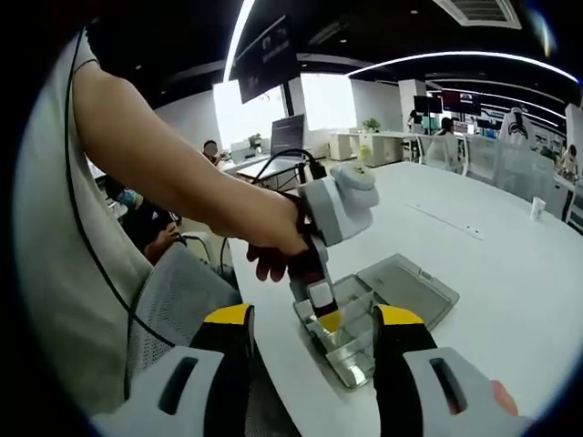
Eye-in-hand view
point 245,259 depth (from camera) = 46.7 cm
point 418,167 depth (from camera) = 102.3 cm
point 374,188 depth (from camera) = 17.5 cm
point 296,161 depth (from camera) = 95.4 cm
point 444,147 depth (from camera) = 169.6 cm
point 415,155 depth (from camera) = 341.7 cm
